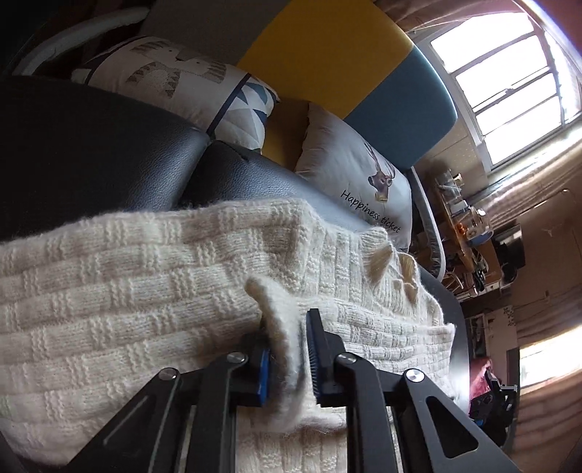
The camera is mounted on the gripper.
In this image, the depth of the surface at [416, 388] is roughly 5.5 cm.
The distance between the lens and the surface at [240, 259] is 13.6 cm.
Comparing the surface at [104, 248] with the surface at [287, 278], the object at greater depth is the surface at [287, 278].
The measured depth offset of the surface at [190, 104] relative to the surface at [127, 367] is 24.1 cm.
